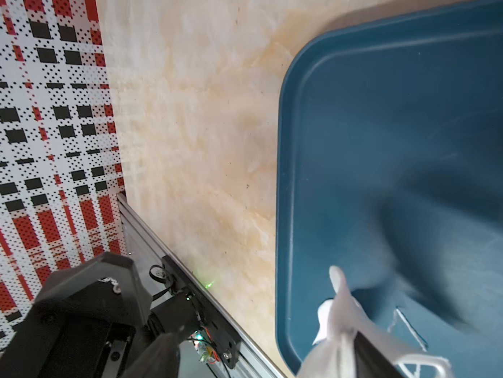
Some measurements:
Before grasping the blue tray at <441, 109>, does the gripper need to go left?
A: Yes
B: No
Answer: B
how far is the blue tray at <441, 109> in front of gripper along the direction its pointing
A: 61 mm
B: 18 mm
C: 34 mm
D: 113 mm
Answer: A
